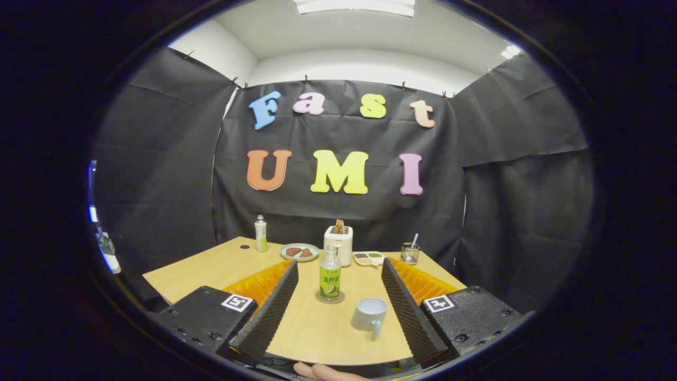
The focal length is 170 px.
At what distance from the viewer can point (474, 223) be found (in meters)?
0.854

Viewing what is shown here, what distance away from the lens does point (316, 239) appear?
97.3 cm

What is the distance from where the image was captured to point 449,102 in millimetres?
1011

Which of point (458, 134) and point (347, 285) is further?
point (458, 134)

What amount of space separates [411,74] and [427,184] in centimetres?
118.9

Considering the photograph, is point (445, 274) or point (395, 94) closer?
point (445, 274)

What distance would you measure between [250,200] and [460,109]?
5.554 feet

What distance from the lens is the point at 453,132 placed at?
1.003 metres

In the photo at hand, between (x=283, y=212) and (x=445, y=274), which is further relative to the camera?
(x=283, y=212)

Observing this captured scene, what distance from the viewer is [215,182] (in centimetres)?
91.2

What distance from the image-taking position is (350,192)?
1.002m

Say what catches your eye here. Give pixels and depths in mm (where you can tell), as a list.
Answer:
- small clear bottle (330, 274)
- glass (410, 253)
- plate (299, 252): 787 mm
- pale mug (369, 314): 268 mm
- taller white-and-green bottle (261, 233): 739 mm
- wooden table (222, 267): 486 mm

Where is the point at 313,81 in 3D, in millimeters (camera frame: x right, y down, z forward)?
(-233, -1015, 1045)

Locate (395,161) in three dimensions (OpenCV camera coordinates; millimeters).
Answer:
(329, -235, 1017)

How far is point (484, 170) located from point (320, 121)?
1.143 meters

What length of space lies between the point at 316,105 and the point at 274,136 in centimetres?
38.8

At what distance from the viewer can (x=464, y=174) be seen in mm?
979

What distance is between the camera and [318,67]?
42.22 inches
